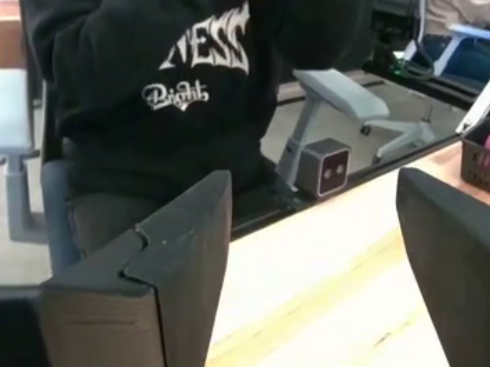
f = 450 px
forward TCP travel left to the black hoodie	14.0 inches
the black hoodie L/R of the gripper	left
